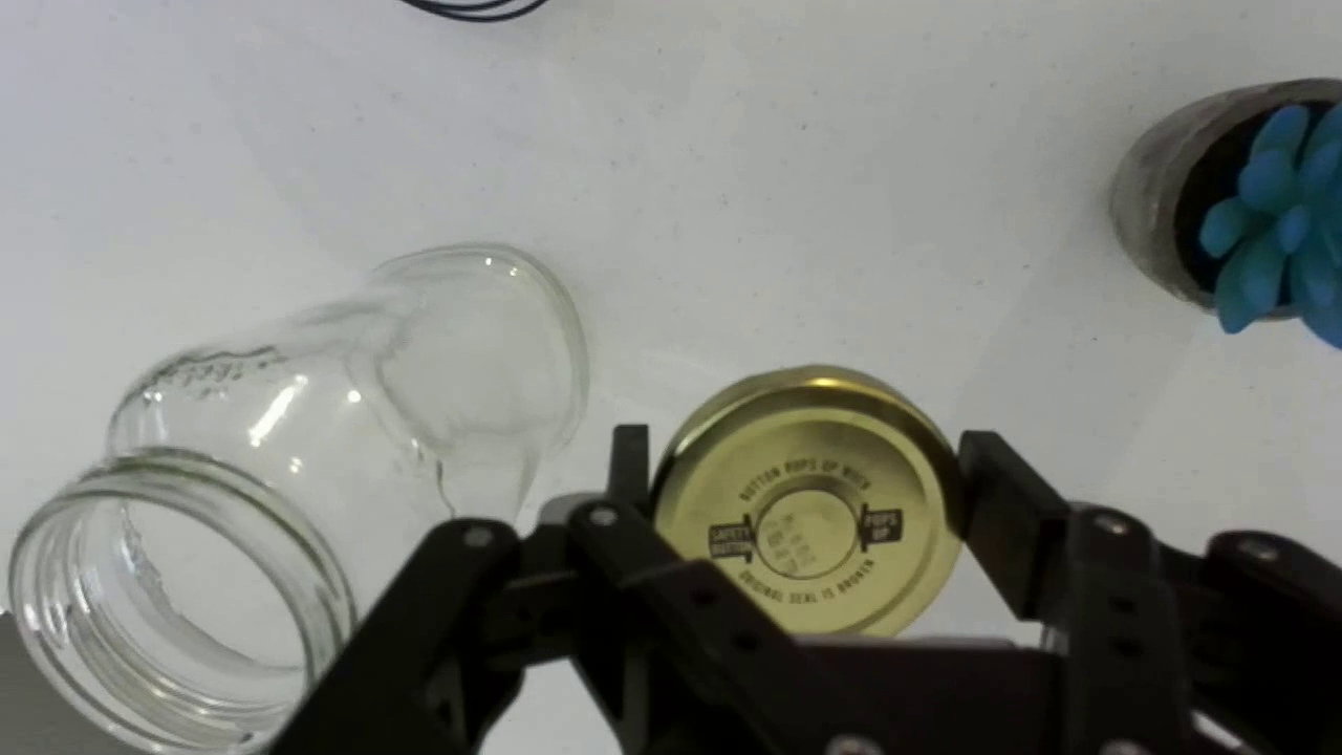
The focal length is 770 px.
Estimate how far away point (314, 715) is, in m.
0.080
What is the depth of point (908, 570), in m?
0.164
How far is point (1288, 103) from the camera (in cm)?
18.9
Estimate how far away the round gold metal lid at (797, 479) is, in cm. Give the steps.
Actual size: about 6.5 cm
Edges: (698, 408), (944, 584)
Size in the image = sqrt((944 - 698)^2 + (584 - 408)^2) = 302 px
Distance from the camera = focal length * actual size / size in the image = 770 * 6.5 / 302 = 16.6 cm
